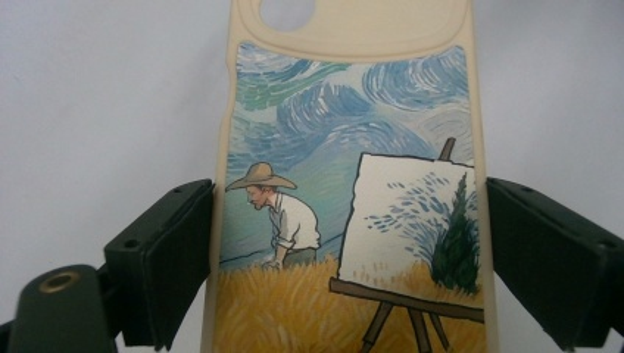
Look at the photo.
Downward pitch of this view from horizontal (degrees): 70
